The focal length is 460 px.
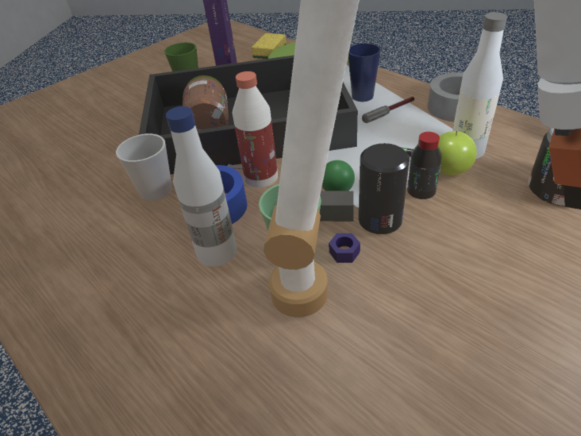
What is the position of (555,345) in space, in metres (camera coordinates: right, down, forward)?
(0.306, 0.148, 0.530)

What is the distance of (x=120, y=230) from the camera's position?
2.410 ft

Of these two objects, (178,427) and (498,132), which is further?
(498,132)

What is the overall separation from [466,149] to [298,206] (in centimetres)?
37.6

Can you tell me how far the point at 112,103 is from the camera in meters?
1.050

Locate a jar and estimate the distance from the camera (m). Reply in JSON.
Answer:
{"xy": [206, 102], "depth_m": 0.845}

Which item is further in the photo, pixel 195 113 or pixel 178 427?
pixel 195 113

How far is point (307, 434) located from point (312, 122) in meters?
0.318

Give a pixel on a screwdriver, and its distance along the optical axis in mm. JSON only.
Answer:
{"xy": [383, 110], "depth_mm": 907}

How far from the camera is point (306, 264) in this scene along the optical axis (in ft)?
1.710

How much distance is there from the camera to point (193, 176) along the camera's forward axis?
561mm

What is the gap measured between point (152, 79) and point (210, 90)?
16.1 cm

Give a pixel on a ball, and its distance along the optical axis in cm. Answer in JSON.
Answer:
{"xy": [338, 176], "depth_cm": 71.5}

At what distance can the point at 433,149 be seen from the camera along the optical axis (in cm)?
67.8

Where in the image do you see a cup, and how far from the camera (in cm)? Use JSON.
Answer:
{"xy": [148, 169], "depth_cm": 73.1}

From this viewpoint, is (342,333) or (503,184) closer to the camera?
(342,333)

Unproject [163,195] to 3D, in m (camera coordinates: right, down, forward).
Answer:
(-0.214, -0.038, 0.784)

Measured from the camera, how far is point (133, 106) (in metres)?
1.031

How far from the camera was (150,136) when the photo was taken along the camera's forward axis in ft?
2.525

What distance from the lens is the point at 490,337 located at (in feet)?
1.786

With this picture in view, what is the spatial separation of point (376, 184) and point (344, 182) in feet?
0.347
